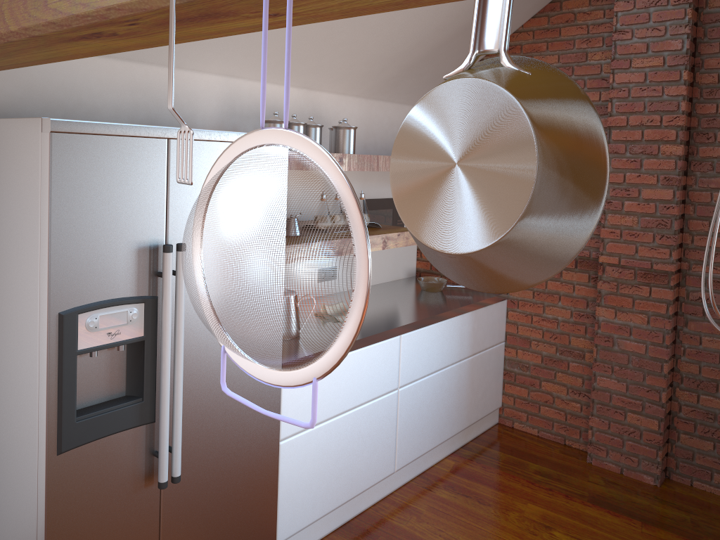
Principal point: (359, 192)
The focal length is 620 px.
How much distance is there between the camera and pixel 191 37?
3.36ft

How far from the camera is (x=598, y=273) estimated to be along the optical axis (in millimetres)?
3490

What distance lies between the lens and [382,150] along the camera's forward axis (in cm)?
405

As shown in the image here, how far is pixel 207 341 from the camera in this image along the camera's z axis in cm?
216

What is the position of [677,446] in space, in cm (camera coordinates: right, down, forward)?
(173, 139, 338)

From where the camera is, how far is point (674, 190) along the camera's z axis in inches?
128

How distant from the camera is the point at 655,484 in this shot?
10.9 feet

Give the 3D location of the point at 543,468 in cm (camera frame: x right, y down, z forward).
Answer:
(102, 155, 346)

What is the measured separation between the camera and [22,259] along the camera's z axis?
72.0 inches

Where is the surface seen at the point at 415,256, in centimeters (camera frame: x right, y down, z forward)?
(40, 46, 443)

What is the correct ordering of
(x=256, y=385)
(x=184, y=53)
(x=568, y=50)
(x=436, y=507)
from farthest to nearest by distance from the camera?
1. (x=568, y=50)
2. (x=436, y=507)
3. (x=184, y=53)
4. (x=256, y=385)

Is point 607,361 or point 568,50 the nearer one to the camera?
point 607,361

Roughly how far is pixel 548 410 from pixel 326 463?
173 centimetres

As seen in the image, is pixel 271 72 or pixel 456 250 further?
pixel 271 72

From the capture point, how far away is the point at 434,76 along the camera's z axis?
4007mm

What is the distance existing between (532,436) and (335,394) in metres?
1.76

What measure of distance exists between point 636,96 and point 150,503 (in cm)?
298

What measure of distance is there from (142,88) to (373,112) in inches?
63.8

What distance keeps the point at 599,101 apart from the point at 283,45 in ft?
6.16

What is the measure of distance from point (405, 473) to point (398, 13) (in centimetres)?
239

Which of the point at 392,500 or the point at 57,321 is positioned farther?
the point at 392,500

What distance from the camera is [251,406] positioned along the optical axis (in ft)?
2.20

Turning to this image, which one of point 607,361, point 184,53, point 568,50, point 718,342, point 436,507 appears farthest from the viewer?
point 568,50
